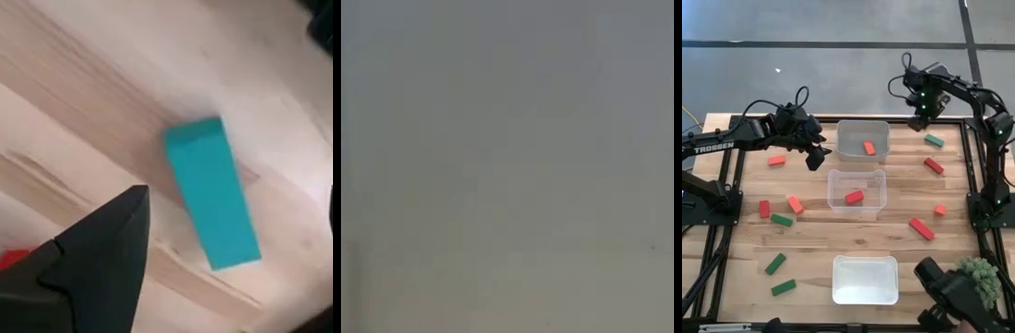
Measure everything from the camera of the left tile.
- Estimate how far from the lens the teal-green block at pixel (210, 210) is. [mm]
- About 178 mm
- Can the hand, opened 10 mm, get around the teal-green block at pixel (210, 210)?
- No
